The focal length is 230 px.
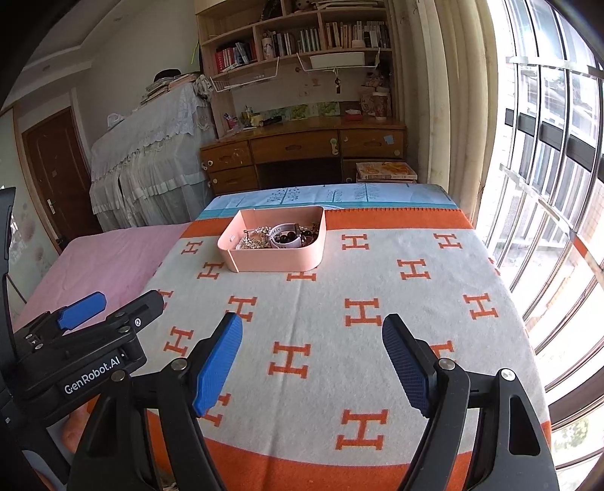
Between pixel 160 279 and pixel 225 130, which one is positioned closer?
pixel 160 279

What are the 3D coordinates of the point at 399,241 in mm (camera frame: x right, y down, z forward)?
(156, -32, 391)

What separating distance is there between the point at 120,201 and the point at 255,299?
6.343 feet

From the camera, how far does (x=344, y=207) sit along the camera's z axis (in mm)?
507

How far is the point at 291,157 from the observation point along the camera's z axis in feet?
3.90

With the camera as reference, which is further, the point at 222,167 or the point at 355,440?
the point at 222,167

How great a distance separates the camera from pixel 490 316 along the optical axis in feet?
0.81

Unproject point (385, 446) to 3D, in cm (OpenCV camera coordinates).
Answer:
(7.1, 18.3, 16.4)

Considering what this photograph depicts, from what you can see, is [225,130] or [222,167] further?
[225,130]

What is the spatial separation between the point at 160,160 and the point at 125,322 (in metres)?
1.58

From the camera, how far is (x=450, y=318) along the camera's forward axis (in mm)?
260

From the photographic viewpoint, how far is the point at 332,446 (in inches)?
6.83

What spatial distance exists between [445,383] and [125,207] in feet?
7.11

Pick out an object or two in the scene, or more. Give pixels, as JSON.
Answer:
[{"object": "jewelry", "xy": [283, 238]}]

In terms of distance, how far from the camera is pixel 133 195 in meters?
1.33

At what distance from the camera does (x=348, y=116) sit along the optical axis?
3.689 ft

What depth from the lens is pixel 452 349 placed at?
0.23 m

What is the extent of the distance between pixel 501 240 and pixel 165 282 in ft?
3.56
